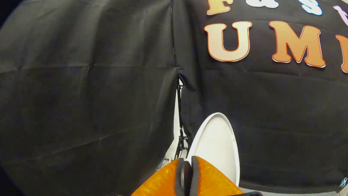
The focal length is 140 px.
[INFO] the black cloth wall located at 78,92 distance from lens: 53.3 cm.
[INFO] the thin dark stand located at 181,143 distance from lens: 132.1 cm.
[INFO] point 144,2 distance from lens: 83.6 cm.
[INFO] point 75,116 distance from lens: 51.1 cm.
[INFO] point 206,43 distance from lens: 104.0 cm.
